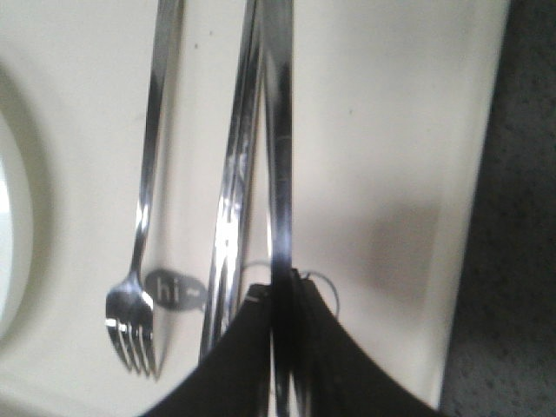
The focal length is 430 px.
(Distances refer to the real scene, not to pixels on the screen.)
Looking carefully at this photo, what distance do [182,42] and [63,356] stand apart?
0.16m

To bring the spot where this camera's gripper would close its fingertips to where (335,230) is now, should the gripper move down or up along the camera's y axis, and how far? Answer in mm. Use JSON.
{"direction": "up", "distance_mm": 19}

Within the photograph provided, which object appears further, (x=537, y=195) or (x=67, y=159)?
(x=67, y=159)

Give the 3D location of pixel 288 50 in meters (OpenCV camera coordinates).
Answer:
(0.003, -0.038, 0.109)

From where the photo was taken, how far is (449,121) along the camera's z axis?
0.505 feet

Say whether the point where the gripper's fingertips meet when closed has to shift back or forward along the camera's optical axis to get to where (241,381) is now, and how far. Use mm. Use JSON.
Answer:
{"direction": "back", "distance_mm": 46}

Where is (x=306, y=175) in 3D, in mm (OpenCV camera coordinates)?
(12, -9, 171)

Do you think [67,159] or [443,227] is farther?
[67,159]

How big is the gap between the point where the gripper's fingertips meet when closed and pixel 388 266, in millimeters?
63

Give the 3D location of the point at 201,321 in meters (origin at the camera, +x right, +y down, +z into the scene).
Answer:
(-0.033, 0.055, 0.191)

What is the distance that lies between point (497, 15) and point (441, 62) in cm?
2.2

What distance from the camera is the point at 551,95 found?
0.15 meters

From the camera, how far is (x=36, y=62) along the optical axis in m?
0.20

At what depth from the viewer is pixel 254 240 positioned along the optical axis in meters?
0.18

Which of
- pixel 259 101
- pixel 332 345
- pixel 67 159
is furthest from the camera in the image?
pixel 67 159

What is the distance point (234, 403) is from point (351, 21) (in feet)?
0.47

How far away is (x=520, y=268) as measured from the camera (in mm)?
153

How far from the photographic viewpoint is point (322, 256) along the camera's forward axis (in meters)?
0.17

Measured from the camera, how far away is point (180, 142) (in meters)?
0.19

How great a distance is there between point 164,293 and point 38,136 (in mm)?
97

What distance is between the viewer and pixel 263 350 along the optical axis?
0.08m

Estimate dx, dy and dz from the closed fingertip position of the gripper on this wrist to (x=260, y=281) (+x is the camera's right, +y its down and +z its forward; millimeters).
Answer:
(-9, 3, 65)

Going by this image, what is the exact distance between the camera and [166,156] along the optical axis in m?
0.19

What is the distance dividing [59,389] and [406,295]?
17.8cm

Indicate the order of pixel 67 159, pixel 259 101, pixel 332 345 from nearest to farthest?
pixel 332 345
pixel 259 101
pixel 67 159

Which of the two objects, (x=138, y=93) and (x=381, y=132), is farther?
(x=138, y=93)

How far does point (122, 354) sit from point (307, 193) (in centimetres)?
11.5
